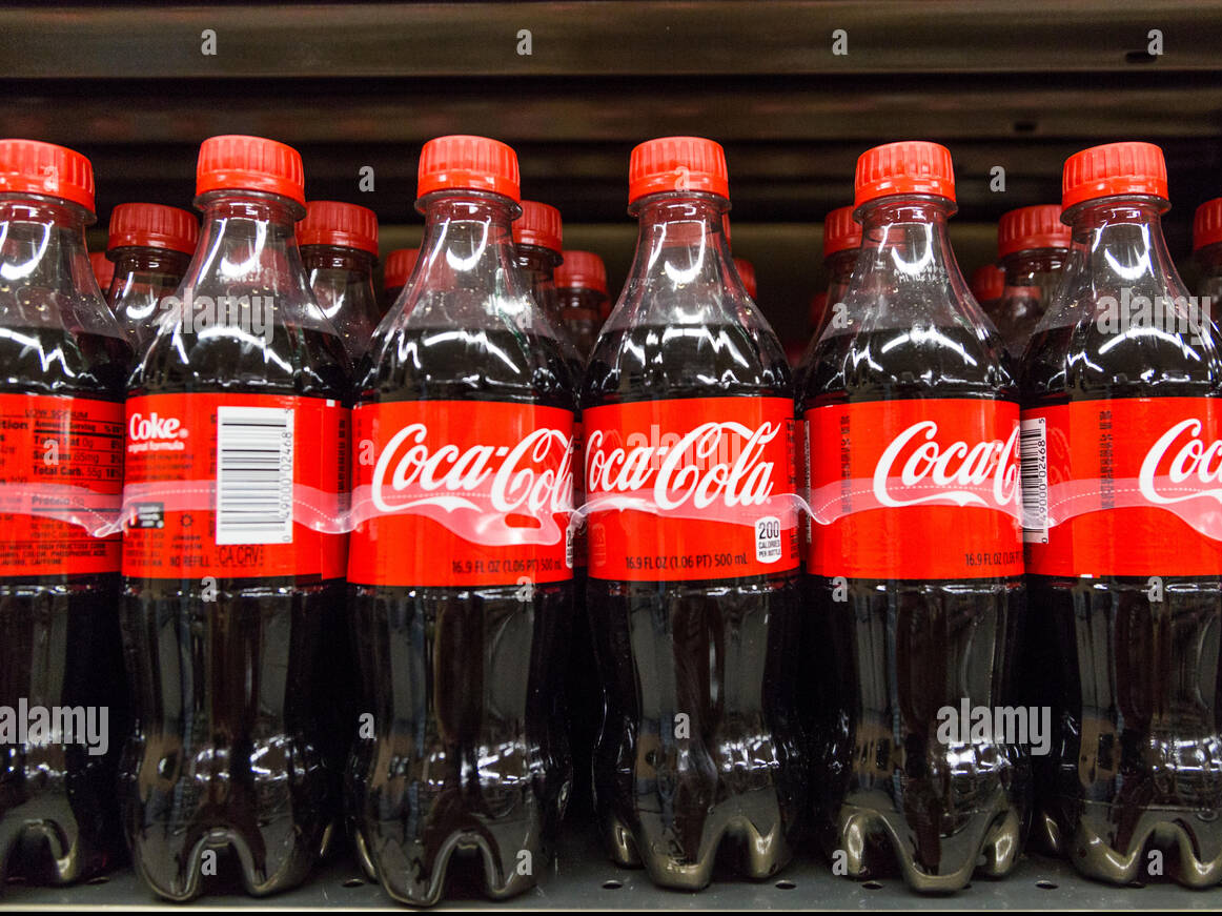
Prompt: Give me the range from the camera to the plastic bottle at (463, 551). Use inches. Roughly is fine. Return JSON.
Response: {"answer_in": 11}

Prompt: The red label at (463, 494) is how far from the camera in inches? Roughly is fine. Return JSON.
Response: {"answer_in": 11}

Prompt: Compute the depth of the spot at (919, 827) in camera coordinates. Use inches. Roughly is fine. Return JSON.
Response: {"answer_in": 11}

